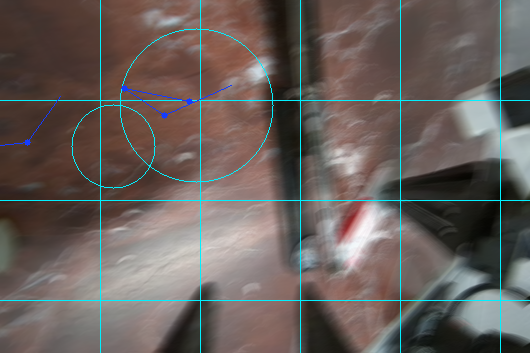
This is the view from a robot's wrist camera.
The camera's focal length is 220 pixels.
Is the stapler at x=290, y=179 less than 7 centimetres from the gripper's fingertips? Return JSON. {"estimate": false}
